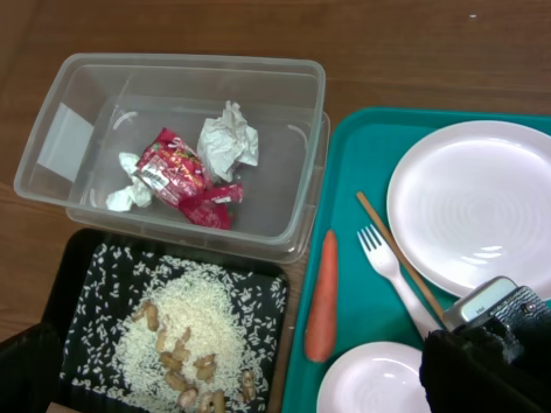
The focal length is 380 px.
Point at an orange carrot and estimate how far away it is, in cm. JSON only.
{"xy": [320, 333], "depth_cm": 35.9}
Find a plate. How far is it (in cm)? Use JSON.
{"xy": [496, 204], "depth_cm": 37.4}
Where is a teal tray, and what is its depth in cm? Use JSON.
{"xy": [377, 133], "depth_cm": 43.0}
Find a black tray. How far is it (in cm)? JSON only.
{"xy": [92, 403], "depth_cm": 41.8}
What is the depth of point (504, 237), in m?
0.364
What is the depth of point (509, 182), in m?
0.377
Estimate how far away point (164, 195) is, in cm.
42.3
